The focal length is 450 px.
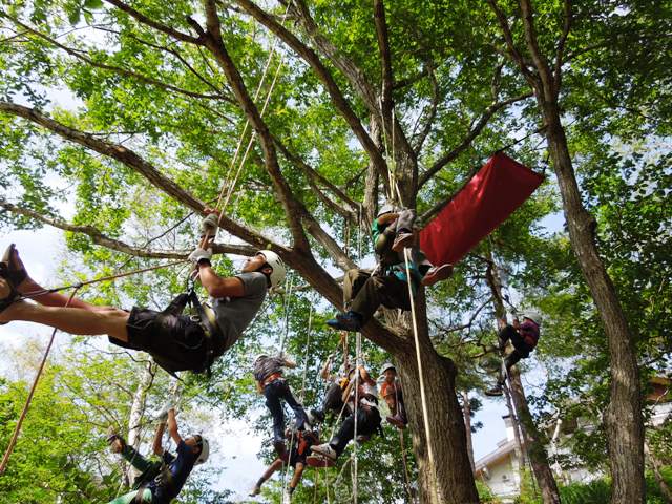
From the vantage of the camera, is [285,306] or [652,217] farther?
[285,306]

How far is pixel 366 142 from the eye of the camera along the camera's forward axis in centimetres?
509

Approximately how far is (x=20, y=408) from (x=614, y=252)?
1080 centimetres

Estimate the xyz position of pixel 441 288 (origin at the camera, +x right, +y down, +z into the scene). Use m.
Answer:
(2.50, 0.86, 10.66)

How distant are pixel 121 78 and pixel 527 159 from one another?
24.8 ft

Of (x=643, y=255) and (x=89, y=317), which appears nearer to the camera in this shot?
(x=89, y=317)

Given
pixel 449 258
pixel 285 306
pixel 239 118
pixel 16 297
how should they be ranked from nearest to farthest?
pixel 16 297, pixel 449 258, pixel 239 118, pixel 285 306

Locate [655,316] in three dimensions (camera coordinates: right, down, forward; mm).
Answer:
(4369, 882, 6152)

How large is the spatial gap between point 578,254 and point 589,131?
13.5ft

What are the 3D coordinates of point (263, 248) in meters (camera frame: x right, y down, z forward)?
(-0.70, -0.04, 4.29)

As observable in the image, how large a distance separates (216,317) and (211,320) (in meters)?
0.06

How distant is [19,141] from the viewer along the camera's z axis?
632 centimetres

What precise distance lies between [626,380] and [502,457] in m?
22.4

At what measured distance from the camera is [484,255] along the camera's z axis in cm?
1116

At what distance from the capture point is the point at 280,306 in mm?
8867

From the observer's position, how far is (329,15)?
6.66 metres

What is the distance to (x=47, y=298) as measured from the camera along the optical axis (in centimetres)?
265

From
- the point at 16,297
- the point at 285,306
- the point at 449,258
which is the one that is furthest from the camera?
the point at 285,306

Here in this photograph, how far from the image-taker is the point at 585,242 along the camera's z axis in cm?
455

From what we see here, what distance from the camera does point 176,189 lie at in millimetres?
3986

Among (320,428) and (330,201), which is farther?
(320,428)

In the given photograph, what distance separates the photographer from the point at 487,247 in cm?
1054

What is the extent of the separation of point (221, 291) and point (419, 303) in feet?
8.22
